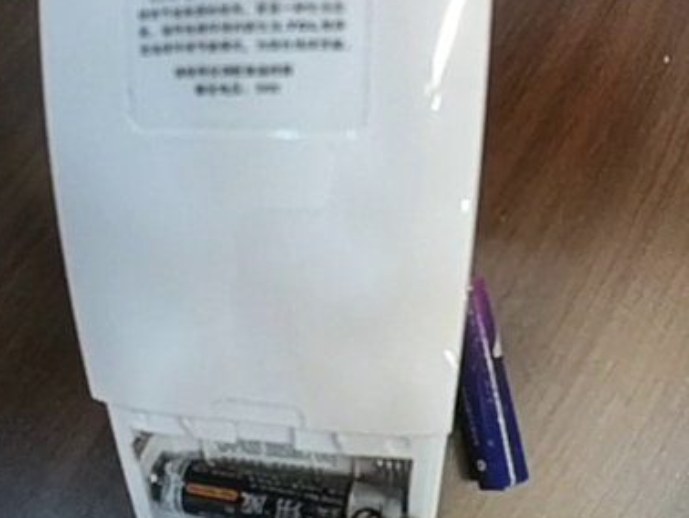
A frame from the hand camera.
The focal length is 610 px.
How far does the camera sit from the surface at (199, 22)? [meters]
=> 0.06
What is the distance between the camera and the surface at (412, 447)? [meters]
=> 0.08
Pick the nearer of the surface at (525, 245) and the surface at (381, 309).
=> surface at (381, 309)
